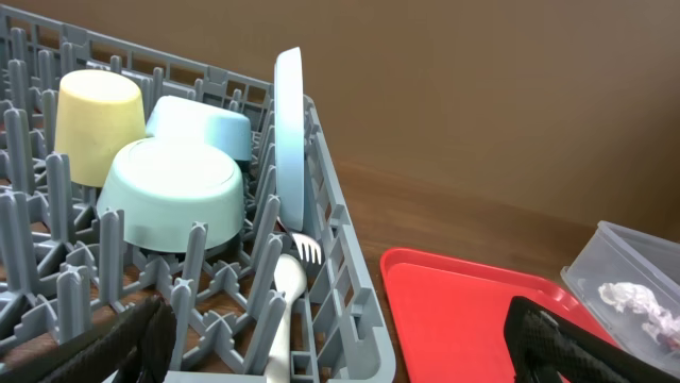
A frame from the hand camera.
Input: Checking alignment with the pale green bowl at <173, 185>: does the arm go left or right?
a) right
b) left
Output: b)
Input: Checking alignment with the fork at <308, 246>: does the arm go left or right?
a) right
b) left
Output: b)
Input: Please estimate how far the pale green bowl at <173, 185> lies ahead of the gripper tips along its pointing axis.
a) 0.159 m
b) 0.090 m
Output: a)
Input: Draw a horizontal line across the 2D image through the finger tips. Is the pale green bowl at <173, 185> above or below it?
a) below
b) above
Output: b)
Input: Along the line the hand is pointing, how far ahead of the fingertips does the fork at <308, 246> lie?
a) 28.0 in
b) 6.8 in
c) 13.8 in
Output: b)
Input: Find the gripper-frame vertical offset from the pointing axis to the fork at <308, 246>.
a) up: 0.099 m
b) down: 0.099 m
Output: b)
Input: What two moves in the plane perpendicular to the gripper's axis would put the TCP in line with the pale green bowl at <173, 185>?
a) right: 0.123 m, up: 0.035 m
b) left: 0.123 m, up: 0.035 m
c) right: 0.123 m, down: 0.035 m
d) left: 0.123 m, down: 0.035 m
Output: d)
